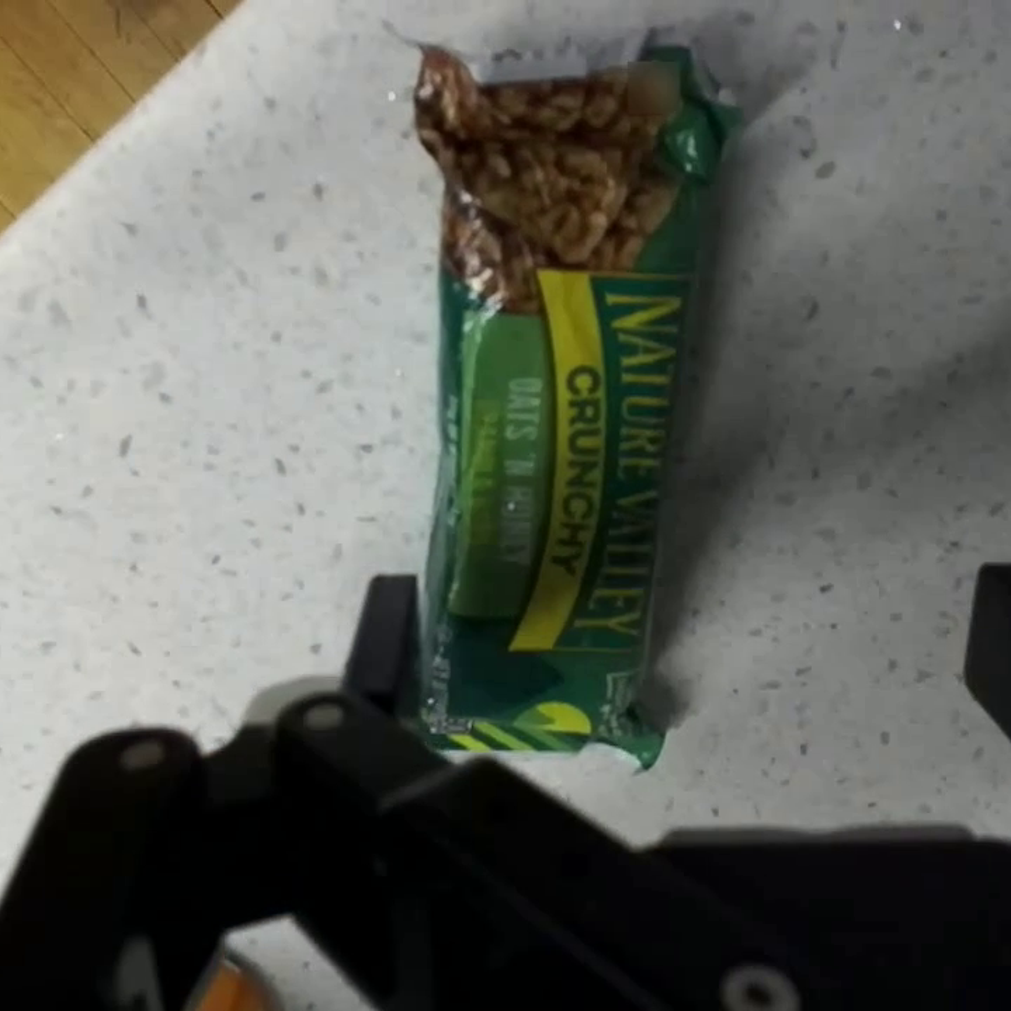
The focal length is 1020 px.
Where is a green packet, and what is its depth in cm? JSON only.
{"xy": [572, 142], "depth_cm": 14.9}
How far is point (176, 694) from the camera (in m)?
0.212
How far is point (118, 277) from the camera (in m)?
0.179
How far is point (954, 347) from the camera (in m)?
0.181
